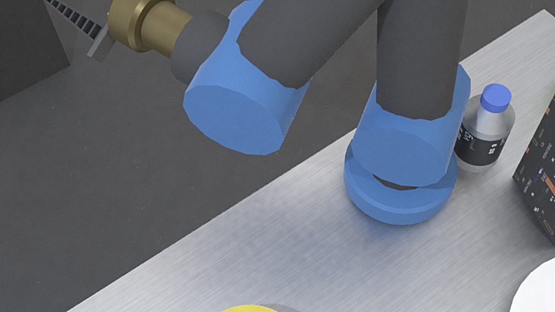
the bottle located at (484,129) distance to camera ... 0.759 meters.
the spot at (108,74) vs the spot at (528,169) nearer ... The spot at (528,169).
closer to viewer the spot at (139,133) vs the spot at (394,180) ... The spot at (394,180).
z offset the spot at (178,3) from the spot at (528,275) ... 1.120 meters.
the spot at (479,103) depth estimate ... 0.759 meters.
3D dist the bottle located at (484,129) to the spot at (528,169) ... 0.073 meters.
